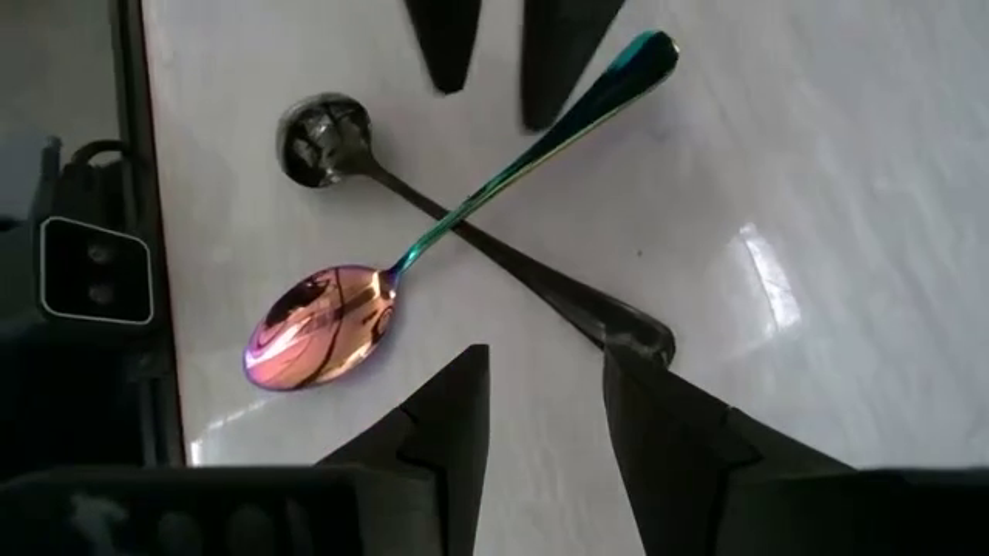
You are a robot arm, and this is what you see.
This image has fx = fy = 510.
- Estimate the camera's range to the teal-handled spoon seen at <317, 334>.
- Approx. 18.1 centimeters
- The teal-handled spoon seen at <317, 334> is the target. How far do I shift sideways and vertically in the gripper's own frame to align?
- 7.7 centimeters left; 2.5 centimeters down
